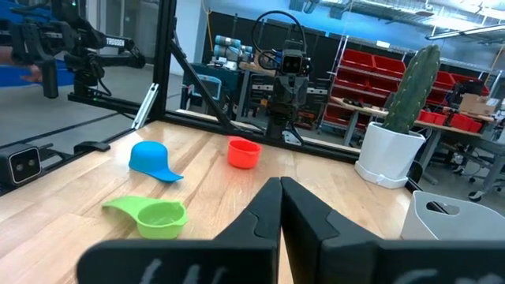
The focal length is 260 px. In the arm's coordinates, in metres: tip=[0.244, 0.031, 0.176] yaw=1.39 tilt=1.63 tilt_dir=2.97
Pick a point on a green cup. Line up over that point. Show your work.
Green cup: at (160, 217)
Where the gripper would land: below the picture
Offset right in the picture ≈ -0.104 m
Offset up in the picture ≈ 0.198 m
Picture right, in the arm's axes = (cos(yaw), sin(yaw)) = (cos(1.39), sin(1.39)) = (0.180, 0.984)
Picture up, in the arm's axes = (-sin(yaw), cos(yaw)) = (-0.984, 0.180)
Move = offset right * picture right + offset up * picture up = -0.104 * (0.180, 0.984) + 0.198 * (-0.984, 0.180) = (-0.214, -0.067) m
Target = tip + move = (0.244, 0.031) + (-0.214, -0.067) = (0.030, -0.036) m
Distance to move = sqrt((-0.214)^2 + (-0.067)^2) = 0.224 m
Lined up already (within 0.02 m)? 0.224 >= 0.02, so no
